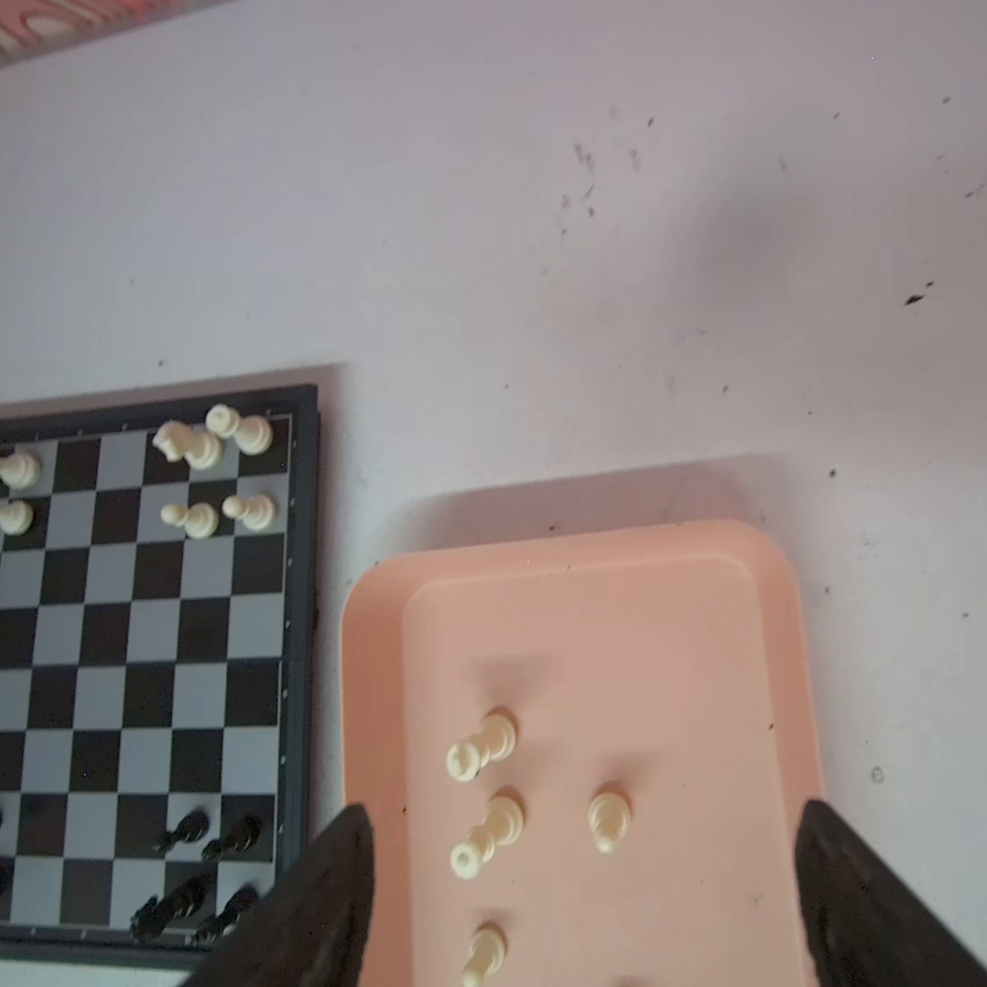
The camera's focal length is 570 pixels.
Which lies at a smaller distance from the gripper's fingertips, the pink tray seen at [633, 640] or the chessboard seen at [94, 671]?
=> pink tray
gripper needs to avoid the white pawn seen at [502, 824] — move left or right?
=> right
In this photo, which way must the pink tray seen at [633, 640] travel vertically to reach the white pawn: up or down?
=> down
